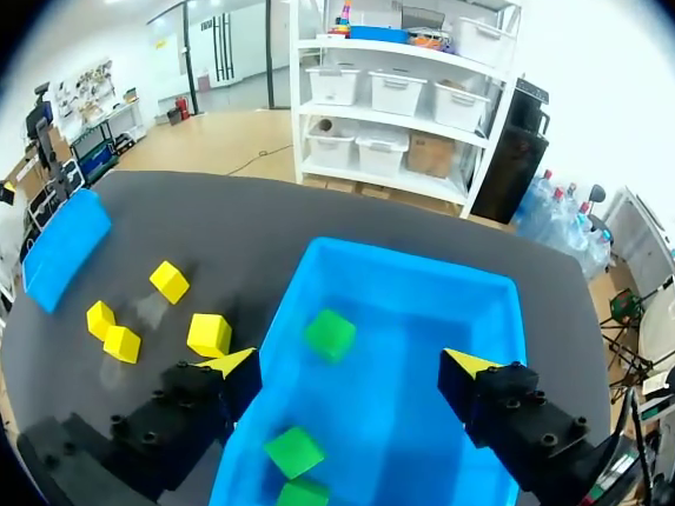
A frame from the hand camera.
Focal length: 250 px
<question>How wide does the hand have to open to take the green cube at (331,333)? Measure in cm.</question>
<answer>3.5 centimeters</answer>
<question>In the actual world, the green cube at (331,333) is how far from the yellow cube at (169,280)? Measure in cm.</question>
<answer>~17.9 centimeters</answer>
